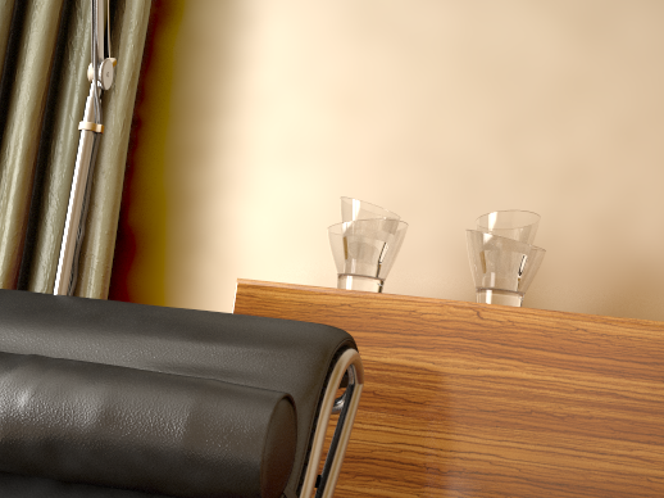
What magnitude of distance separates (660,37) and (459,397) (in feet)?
3.21

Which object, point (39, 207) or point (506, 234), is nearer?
point (506, 234)

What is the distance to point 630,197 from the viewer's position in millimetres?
2351

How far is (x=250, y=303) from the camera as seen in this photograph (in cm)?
204

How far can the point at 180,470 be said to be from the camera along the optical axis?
1.23 m

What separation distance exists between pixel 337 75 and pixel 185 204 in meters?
0.45

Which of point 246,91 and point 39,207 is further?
point 246,91

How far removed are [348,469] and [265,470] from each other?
0.75 m

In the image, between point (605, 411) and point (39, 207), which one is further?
point (39, 207)

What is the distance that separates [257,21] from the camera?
8.58 feet

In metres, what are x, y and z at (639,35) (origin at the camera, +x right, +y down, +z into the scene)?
(0.66, -0.46, 2.40)

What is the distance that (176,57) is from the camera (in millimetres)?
2648

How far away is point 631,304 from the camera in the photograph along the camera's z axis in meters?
2.31

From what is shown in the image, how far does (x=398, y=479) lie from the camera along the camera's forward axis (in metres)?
1.93

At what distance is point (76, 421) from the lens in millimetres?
1258

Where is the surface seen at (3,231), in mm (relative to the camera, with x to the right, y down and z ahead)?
(-638, -34, 2259)

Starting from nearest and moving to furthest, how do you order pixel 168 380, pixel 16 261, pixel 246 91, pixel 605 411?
pixel 168 380, pixel 605 411, pixel 16 261, pixel 246 91

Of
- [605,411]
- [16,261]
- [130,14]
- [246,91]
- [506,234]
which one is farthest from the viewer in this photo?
[246,91]

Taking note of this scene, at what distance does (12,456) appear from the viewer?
1286 millimetres

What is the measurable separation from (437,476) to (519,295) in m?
0.38

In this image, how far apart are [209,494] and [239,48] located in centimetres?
156

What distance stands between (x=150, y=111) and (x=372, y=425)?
104 cm

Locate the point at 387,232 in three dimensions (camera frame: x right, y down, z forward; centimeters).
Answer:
(11, -3, 212)
